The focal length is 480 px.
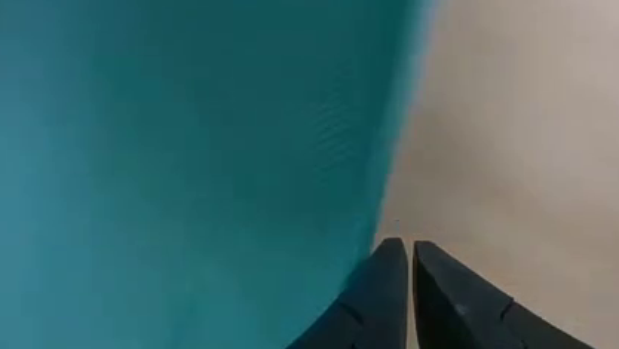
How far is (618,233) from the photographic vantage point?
8.63 inches

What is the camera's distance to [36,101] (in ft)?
0.751

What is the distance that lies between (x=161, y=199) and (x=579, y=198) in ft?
0.643

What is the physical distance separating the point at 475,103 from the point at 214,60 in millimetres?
125

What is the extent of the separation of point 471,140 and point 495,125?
1.4 cm

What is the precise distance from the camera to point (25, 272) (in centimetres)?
24.1

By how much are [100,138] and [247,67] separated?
0.239ft

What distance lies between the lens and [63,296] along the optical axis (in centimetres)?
23.8

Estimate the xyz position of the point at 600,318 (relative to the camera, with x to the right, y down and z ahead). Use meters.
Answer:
(0.145, 0.072, 0.224)

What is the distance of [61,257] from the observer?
236 mm

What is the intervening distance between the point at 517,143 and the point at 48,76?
21.6 centimetres

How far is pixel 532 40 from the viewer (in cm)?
22.7

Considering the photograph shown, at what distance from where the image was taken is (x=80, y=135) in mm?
227

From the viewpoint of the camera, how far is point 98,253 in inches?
9.12

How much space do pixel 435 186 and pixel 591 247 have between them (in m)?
0.082

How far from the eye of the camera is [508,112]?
0.230m

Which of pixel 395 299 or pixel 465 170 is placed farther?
pixel 465 170

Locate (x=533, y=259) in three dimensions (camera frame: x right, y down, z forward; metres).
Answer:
(0.112, 0.042, 0.229)

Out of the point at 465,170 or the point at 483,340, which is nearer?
the point at 483,340

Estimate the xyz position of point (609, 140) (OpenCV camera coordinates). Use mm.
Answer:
(145, -17, 217)
